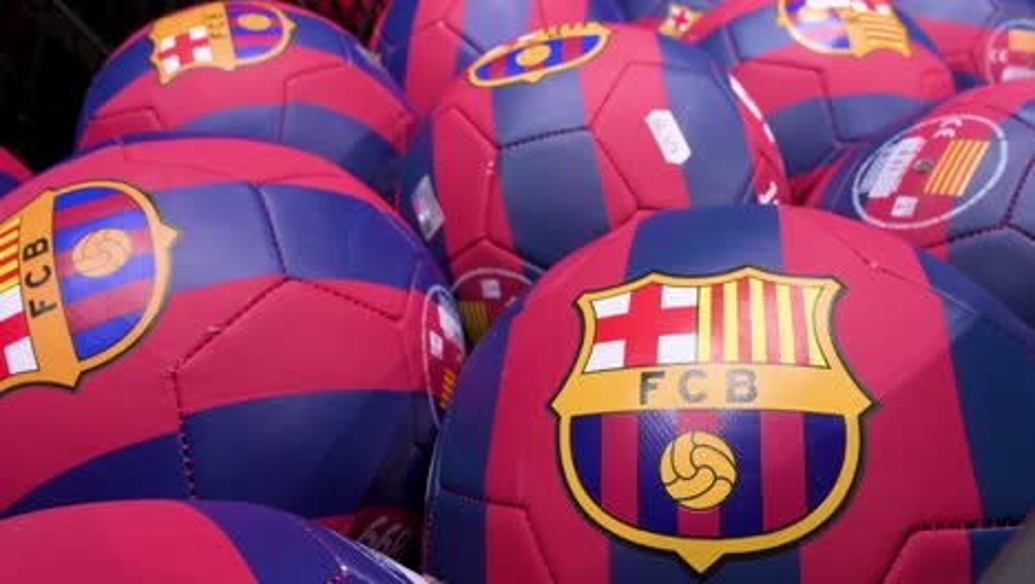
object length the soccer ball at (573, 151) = 8 inches
